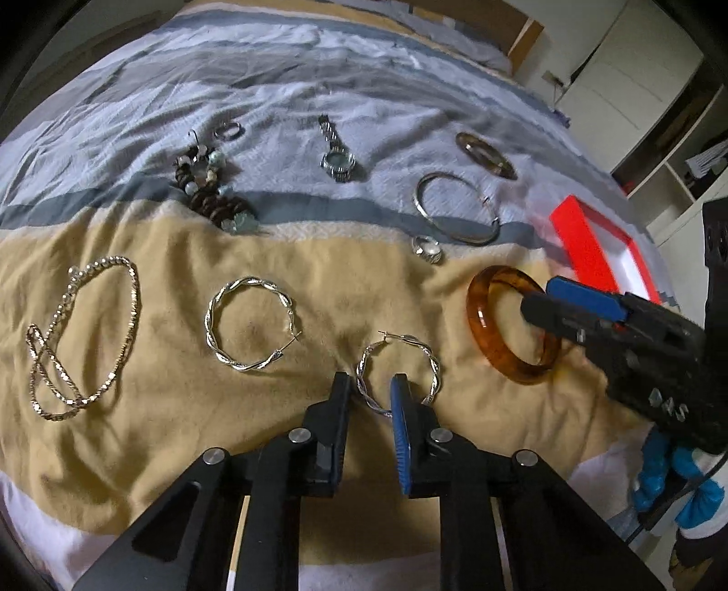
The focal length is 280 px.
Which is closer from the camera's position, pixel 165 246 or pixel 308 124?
pixel 165 246

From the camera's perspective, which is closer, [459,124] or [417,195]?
[417,195]

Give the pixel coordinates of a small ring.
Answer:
(427, 249)

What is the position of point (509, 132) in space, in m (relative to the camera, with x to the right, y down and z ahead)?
(0.225, -0.287, 0.346)

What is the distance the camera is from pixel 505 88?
67.0cm

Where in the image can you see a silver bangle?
[455,209]

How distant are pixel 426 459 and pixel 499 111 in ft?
1.962

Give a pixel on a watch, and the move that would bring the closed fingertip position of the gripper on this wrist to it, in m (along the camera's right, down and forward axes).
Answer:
(336, 157), offset (-0.023, -0.143, 0.047)

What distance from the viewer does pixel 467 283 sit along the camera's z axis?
15.7 cm

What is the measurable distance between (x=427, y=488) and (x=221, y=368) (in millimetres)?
86

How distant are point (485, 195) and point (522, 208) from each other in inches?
1.91

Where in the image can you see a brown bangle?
[486, 155]

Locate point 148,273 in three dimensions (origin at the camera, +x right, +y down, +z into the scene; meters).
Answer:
(-0.105, -0.017, 0.101)

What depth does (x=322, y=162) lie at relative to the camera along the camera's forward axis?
17.2 centimetres

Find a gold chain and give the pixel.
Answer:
(82,331)

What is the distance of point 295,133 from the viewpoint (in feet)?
0.583

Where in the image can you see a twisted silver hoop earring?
[401,358]

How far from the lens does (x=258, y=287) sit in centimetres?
11.7

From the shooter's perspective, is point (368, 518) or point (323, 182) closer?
point (368, 518)

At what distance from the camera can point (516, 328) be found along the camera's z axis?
0.149 metres

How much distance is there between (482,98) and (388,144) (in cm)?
43.5

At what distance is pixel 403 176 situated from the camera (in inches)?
7.48

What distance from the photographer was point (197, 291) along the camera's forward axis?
108 millimetres
